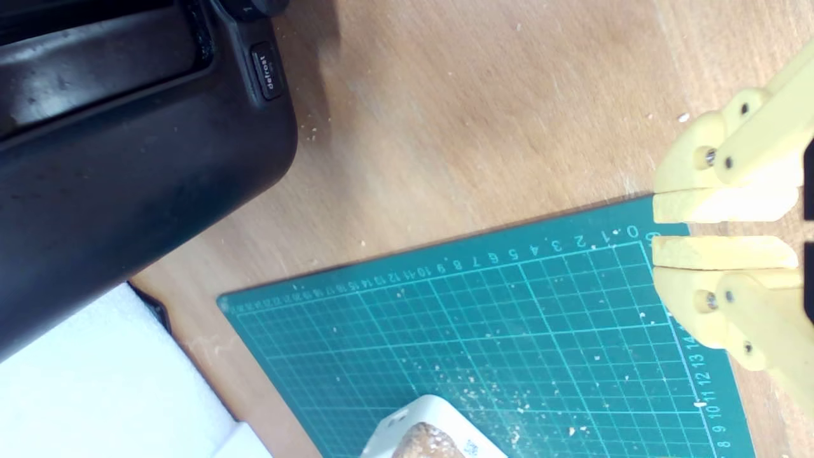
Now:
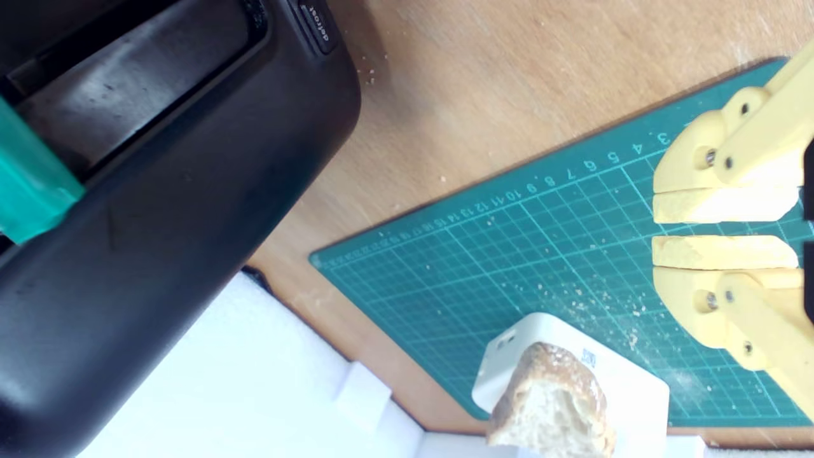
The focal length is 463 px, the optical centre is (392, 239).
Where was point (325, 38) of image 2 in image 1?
[270, 86]
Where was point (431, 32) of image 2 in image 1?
[372, 108]
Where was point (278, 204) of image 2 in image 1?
[180, 226]
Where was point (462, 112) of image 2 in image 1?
[389, 185]
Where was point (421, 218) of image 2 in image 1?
[336, 278]
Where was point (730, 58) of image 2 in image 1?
[619, 186]
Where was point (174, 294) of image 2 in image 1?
[36, 288]
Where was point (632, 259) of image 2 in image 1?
[521, 355]
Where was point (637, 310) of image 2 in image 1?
[521, 407]
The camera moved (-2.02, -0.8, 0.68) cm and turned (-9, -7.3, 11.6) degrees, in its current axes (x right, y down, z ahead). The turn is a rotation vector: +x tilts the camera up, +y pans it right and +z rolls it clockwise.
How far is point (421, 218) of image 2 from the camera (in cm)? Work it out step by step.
In image 1: (336, 278)
Lens distortion: small
Without the rotation = (336, 278) rotated by (9, 7.3, -11.6) degrees = (397, 210)
Shift in x = 397 - 421 = -24 px
Pixels from centre = 397 - 392 = 5 px
Depth = (focal length · move right - pixels from centre · move ahead) / shift = (463 · (-2.02) - 5 · 0.68) / (-24) = (-935.26 - 3.4) / (-24) = -938.66 / (-24) = 39.1 cm
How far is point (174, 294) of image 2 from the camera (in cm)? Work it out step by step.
In image 1: (36, 288)
Lens distortion: small
Without the rotation = (36, 288) rotated by (9, 7.3, -11.6) degrees = (134, 273)
Shift in x = 134 - 174 = -40 px
Pixels from centre = 134 - 392 = -258 px
Depth = (focal length · move right - pixels from centre · move ahead) / shift = (463 · (-2.02) - (-258) · 0.68) / (-40) = (-935.26 - (-175.44)) / (-40) = -759.82 / (-40) = 19.0 cm
